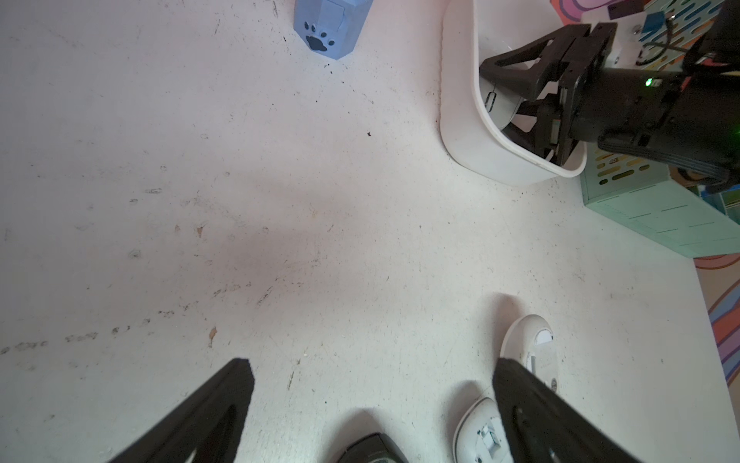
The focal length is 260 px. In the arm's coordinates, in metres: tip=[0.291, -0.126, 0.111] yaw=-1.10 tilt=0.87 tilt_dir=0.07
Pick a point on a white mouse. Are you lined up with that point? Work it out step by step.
White mouse: pixel (500, 108)
Where the gripper would land if it went straight down: (310, 347)
Error right in the image ~ 0.185 m
Error up in the image ~ 0.225 m
Image right, in the arm's axes = (cos(yaw), sin(yaw)) = (cos(-1.10), sin(-1.10)) = (0.454, -0.891)
Image up, in the arm's axes = (-sin(yaw), cos(yaw)) = (0.891, 0.454)
Move = error right * image right + error up * image up = 0.185 * (0.454, -0.891) + 0.225 * (0.891, 0.454) = (0.284, -0.063) m
Target = tip + move = (0.291, -0.126) + (0.284, -0.063) = (0.575, -0.189) m
Length of the move = sqrt(0.284**2 + (-0.063)**2) = 0.291 m
Lined up (within 0.02 m)? 0.291 >= 0.02, so no
